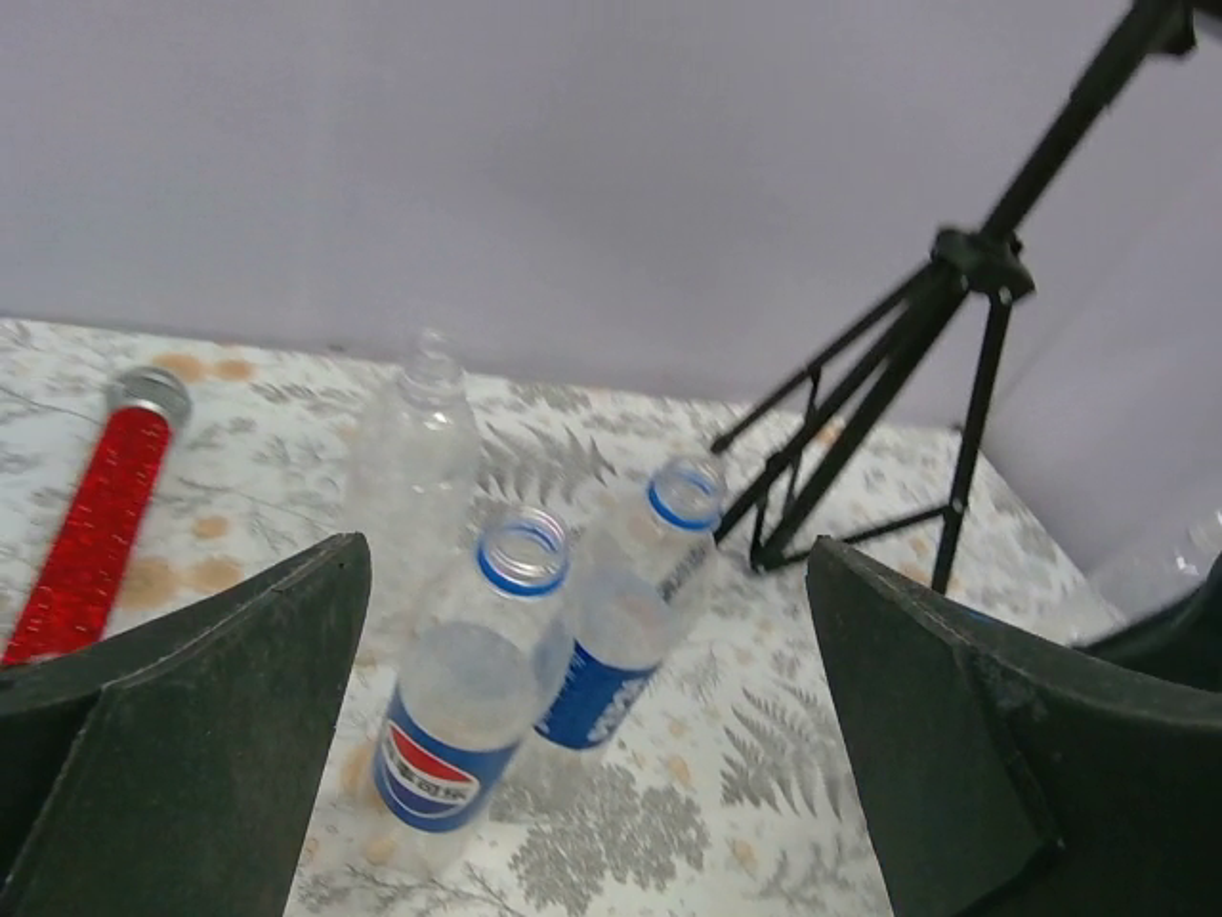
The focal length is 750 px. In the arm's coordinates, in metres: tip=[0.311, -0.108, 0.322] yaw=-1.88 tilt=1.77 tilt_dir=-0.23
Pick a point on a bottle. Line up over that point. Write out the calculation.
Bottle: pixel (485, 663)
Going straight down, the gripper lands: below the image
Error right in the image ≈ 0.000 m
Error up in the image ≈ 0.049 m
Image right, in the arm's axes = (cos(yaw), sin(yaw)) = (cos(-1.88), sin(-1.88)) = (-0.304, -0.953)
Image up, in the arm's axes = (-sin(yaw), cos(yaw)) = (0.953, -0.304)
Move = error right × image right + error up × image up = 0.000 × (-0.304, -0.953) + 0.049 × (0.953, -0.304) = (0.047, -0.015) m
Goal = tip + move = (0.311, -0.108) + (0.047, -0.015) = (0.358, -0.123) m
Length of the move = √(0.047² + (-0.015)²) = 0.049 m
Already lined up (within 0.02 m)? 0.049 ≥ 0.02, so no
